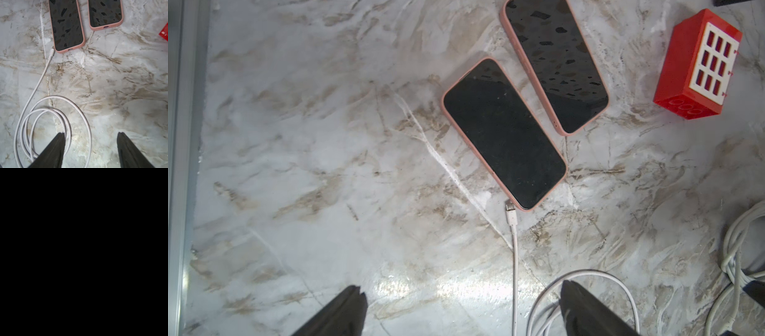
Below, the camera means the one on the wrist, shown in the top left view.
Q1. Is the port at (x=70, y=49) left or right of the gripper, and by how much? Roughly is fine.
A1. The left-right offset of the port at (x=70, y=49) with respect to the end effector is 5 cm left.

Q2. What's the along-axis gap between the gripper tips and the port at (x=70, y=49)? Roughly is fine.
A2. Counting only the direction the gripper points, the port at (x=70, y=49) is ahead of the jaw tips by 16 cm.

